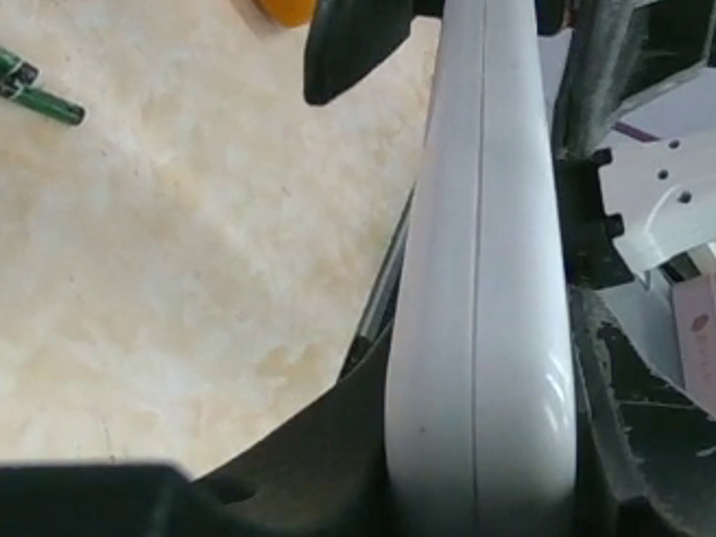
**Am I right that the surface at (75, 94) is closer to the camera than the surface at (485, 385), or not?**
No.

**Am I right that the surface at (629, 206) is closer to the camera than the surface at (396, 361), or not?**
No.

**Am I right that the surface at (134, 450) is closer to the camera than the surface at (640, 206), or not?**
Yes.

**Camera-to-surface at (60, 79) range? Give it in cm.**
47.1 cm.

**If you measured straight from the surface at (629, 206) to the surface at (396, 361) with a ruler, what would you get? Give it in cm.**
46.1 cm.

